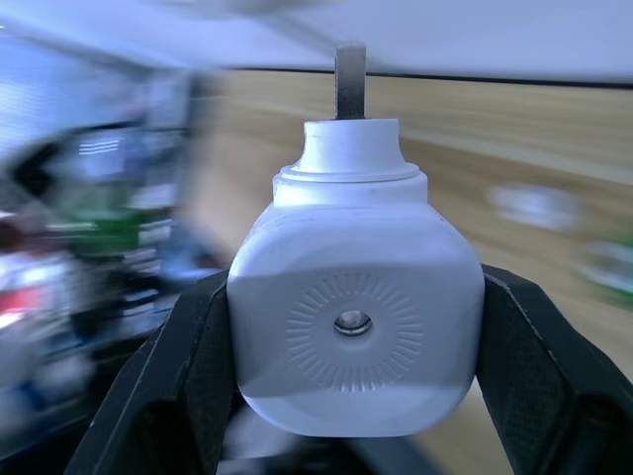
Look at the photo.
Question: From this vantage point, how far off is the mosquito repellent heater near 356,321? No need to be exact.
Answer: Looks like 8 cm.

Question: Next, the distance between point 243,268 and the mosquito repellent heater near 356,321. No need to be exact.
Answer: About 3 cm, straight-line.

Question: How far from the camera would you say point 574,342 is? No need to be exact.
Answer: About 6 cm.

